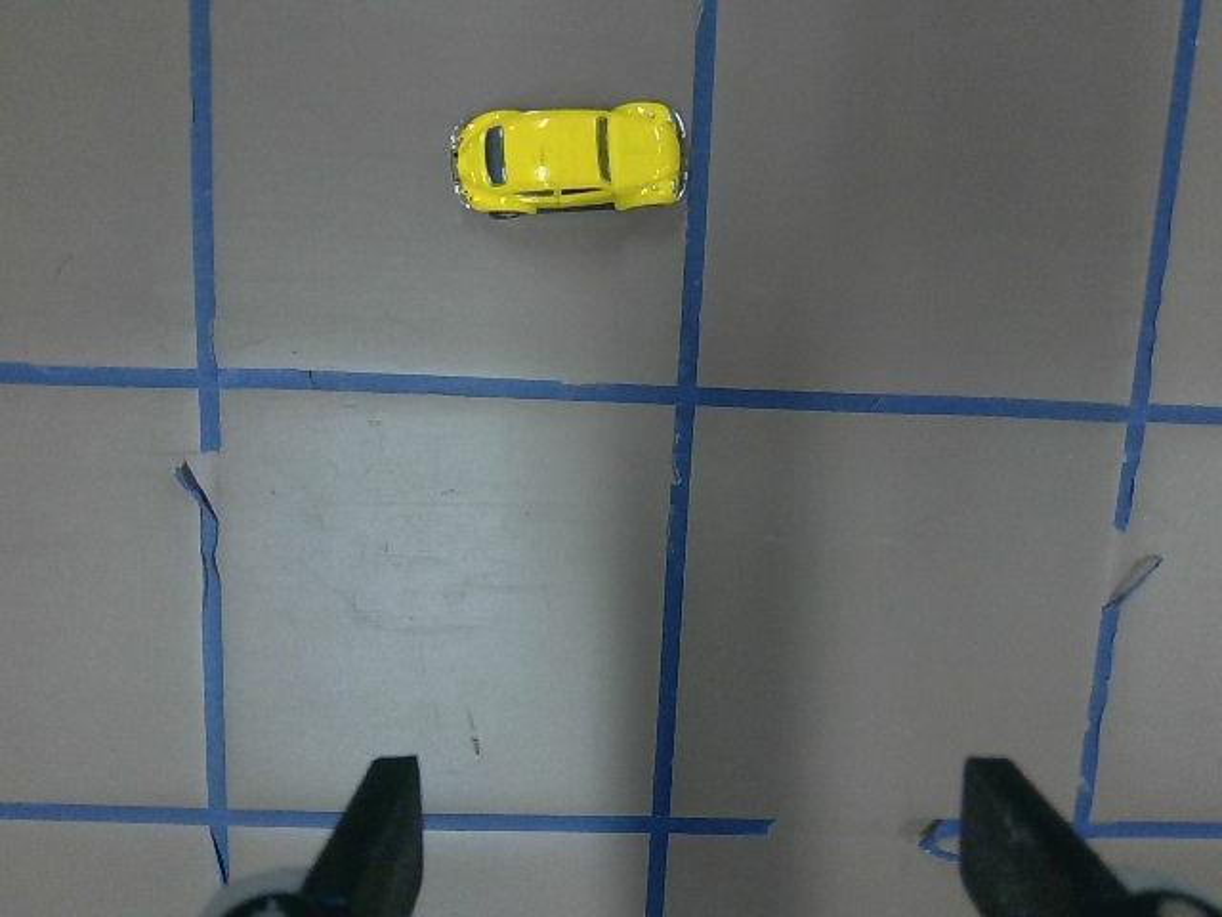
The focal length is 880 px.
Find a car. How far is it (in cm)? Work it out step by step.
Location: (554, 161)
Endpoints: (451, 167), (683, 153)
Size in pixels = √((683 - 451)² + (167 - 153)²) = 232 px
Physical size ≈ 11.0 cm
Depth = focal length × physical size / size in pixels = 880 × 11.0 / 232 = 41.7 cm
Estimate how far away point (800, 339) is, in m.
0.454
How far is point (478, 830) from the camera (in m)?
0.490
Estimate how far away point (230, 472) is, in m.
0.452
